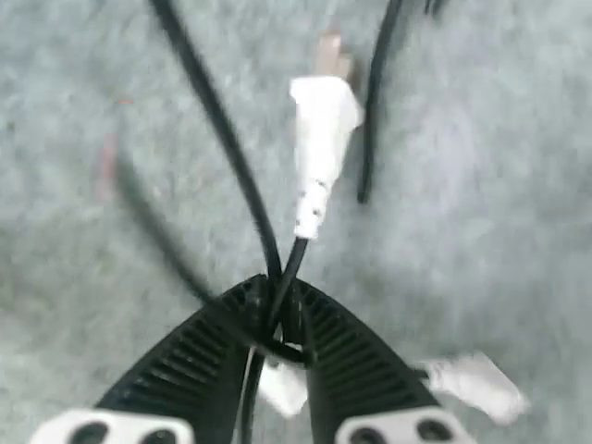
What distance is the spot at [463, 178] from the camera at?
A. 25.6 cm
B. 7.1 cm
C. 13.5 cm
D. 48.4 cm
C. 13.5 cm
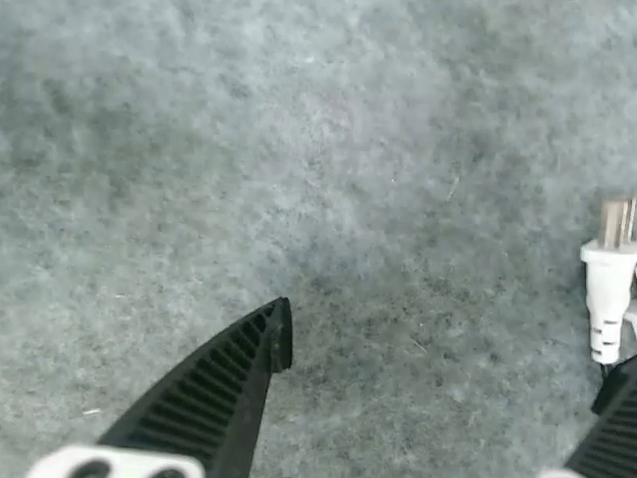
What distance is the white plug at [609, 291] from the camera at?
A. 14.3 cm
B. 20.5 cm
A. 14.3 cm
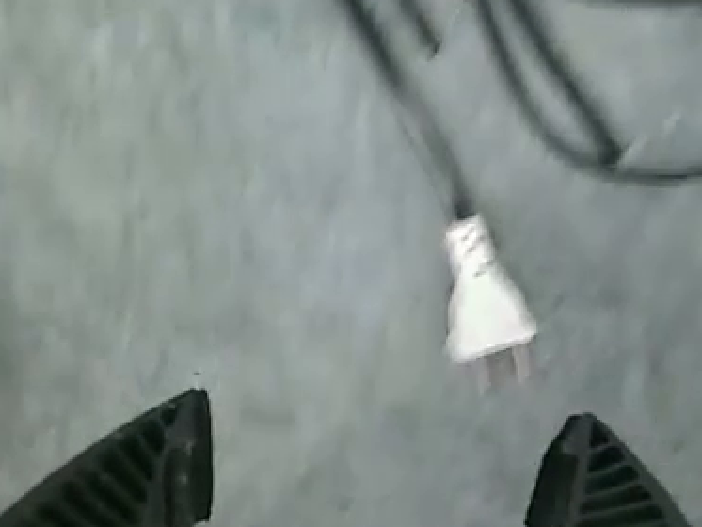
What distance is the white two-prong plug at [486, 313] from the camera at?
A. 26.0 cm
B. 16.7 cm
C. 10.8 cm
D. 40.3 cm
A. 26.0 cm
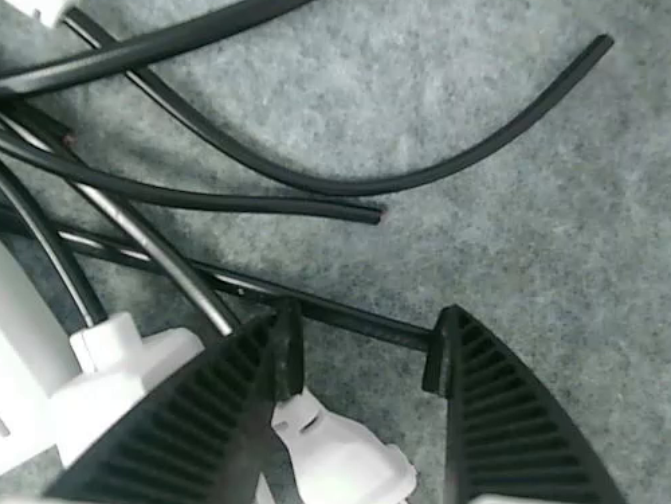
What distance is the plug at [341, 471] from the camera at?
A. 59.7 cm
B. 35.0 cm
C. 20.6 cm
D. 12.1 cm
D. 12.1 cm
